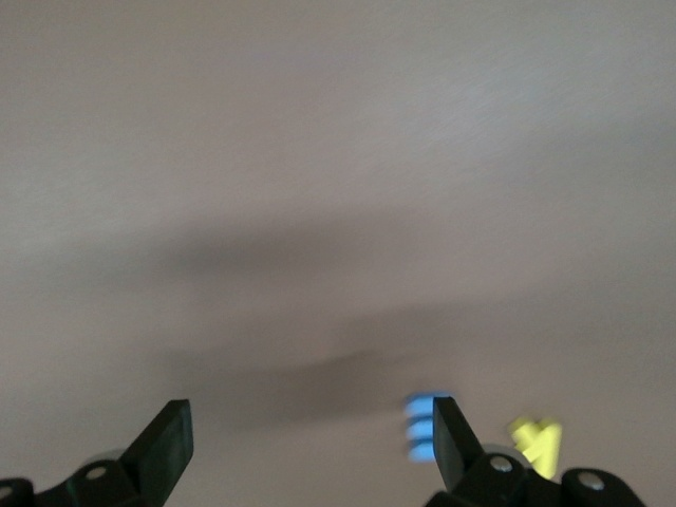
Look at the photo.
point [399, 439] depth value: 9.3 inches.
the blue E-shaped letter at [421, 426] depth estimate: 9.2 inches.
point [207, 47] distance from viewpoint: 7.9 inches.
